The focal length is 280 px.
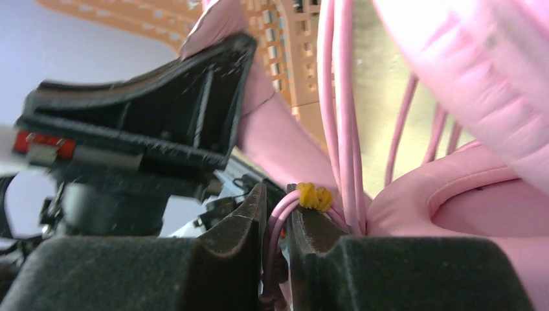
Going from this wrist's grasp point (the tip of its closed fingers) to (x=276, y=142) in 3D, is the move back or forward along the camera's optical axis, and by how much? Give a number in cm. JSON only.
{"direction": "forward", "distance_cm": 3.3}

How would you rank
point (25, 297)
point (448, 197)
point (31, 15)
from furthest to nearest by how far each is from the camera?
point (31, 15), point (448, 197), point (25, 297)

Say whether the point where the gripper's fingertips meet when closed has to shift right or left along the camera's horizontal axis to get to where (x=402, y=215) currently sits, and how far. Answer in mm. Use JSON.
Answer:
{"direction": "right", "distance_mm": 71}

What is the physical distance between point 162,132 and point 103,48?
531 millimetres

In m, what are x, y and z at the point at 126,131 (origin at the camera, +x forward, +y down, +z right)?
(0.141, -0.015, -0.077)

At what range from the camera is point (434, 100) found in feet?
0.86

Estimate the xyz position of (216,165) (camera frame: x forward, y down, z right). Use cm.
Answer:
(16.9, 0.3, -3.8)

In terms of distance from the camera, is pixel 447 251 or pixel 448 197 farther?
pixel 448 197

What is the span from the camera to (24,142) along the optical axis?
117 millimetres

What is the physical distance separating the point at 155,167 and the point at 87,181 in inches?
1.27

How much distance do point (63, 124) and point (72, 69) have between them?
53.0 centimetres

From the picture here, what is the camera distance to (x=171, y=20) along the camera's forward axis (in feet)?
1.37

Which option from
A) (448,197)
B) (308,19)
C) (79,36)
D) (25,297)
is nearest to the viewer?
(25,297)

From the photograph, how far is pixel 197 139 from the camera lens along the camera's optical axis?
6.42 inches

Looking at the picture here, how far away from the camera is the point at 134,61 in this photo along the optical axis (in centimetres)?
59.0

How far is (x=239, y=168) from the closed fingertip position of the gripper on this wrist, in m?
0.50

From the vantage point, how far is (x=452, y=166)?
0.608ft

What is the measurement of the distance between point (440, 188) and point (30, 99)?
221 millimetres

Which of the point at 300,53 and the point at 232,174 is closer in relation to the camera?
the point at 300,53

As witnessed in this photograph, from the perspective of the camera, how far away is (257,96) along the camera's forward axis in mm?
183

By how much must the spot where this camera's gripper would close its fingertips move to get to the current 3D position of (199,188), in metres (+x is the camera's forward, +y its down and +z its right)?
(0.009, 0.001, -0.044)

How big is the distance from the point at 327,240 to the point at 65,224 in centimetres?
15.4

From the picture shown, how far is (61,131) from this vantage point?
0.12m

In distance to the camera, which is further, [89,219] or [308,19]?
[308,19]

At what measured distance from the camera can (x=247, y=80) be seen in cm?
17.9

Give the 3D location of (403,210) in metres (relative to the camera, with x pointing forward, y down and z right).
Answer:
(0.162, 0.029, 0.072)
